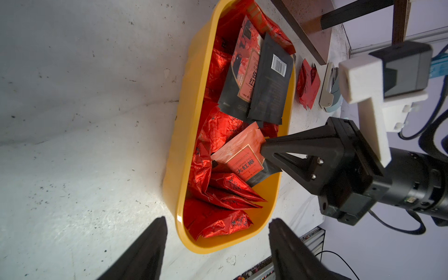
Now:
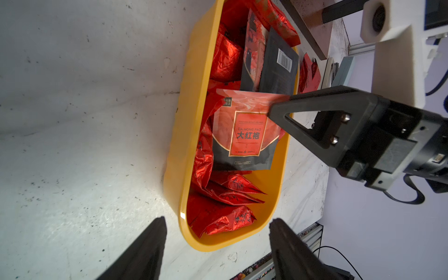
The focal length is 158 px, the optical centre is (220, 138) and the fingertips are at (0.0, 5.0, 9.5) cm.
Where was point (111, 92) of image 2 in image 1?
[114, 102]
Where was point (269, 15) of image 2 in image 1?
[264, 28]
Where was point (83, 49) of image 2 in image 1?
[89, 63]
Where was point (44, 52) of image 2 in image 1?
[53, 68]
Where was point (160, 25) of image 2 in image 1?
[161, 39]
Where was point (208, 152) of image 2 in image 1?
[206, 158]
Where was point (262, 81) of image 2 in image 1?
[256, 87]
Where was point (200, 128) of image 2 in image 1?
[197, 135]
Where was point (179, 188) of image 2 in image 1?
[176, 192]
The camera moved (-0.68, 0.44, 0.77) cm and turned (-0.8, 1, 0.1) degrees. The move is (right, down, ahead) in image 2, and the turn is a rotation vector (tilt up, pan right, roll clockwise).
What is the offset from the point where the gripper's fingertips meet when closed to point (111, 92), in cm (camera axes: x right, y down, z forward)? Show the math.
Match in image 1: (114, 102)
Lens distortion: small
Corrected for the turn = (114, 102) rotated by (0.8, -1, -0.1) degrees = (110, 99)
Parallax in y = 99 − 92 = 7 px, too small to triangulate
Depth ≈ 13.7 cm
Right of the camera ≈ -9.5 cm
Down from the camera ≈ -3.8 cm
From the fingertips = (right, down, depth) − fingertips = (-9.5, -3.8, 13.7) − (0.0, 5.0, 9.5) = (-9.5, -8.8, 4.2) cm
Would the fingertips close on that exact spot? no
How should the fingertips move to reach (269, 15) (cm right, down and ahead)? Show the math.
Match in image 1: (264, 28)
Lens distortion: small
Corrected for the turn = (264, 28) rotated by (0.8, -1, -0.1) degrees = (261, 25)
Parallax in y = 25 − 15 = 10 px
Pixels from centre = 25 − 138 = -113 px
Depth = (focal length × move down − pixels from centre × move ahead) / parallax = (158 × 0.44 − (-113) × 0.77) / 10 = (69.52 − (-87.01)) / 10 = 156.53 / 10 = 15.7 cm
Right of the camera ≈ 4.9 cm
Down from the camera ≈ -11.5 cm
From the fingertips = (right, down, depth) − fingertips = (4.9, -11.5, 15.7) − (0.0, 5.0, 9.5) = (4.9, -16.5, 6.2) cm
Would the fingertips close on that exact spot? no
